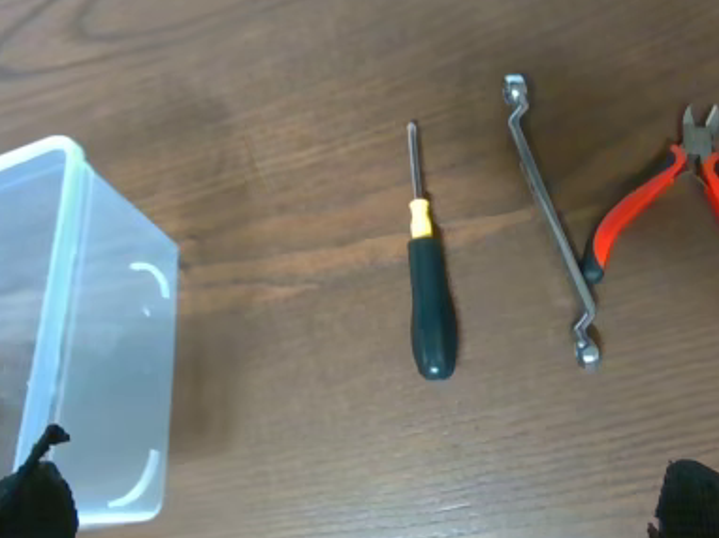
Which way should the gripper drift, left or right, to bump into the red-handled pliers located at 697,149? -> Right
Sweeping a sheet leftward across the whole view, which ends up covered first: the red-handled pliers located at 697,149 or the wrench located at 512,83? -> The red-handled pliers
